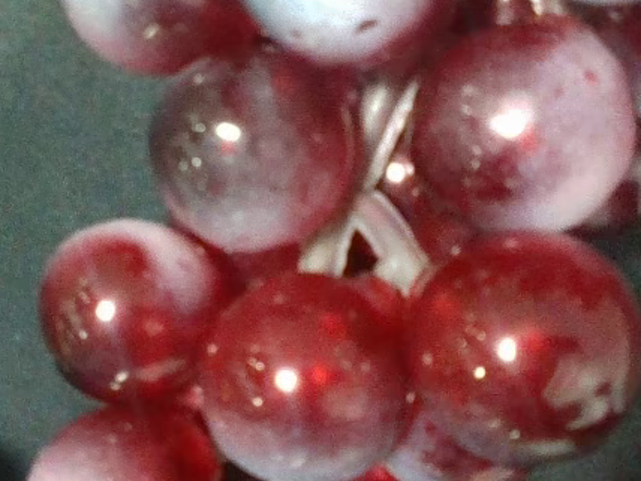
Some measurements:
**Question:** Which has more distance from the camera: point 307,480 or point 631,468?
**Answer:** point 631,468

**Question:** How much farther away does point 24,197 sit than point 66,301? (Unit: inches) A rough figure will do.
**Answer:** ~1 inch

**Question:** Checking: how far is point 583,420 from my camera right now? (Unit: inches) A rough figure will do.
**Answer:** ~3 inches

